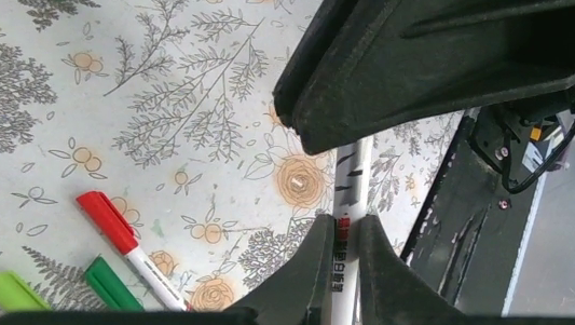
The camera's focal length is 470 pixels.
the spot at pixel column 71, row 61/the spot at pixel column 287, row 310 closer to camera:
spot at pixel column 287, row 310
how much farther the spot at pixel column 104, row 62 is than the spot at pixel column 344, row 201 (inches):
7.1
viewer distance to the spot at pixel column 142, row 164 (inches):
12.2
